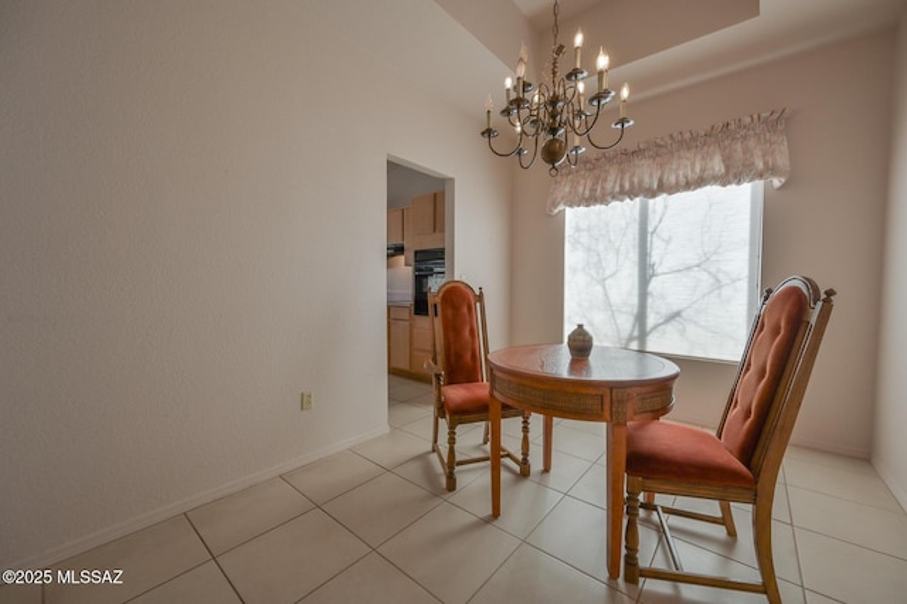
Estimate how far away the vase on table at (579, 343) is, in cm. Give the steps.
Opposite edges: (579, 323), (579, 358)
Physical size ≈ 17.7 cm
Apparent size = 358 - 323 = 35 px
Focal length ≈ 340 px
Distance from the camera = focal length × physical size / apparent size = 340 × 17.7 / 35 = 171.9 cm
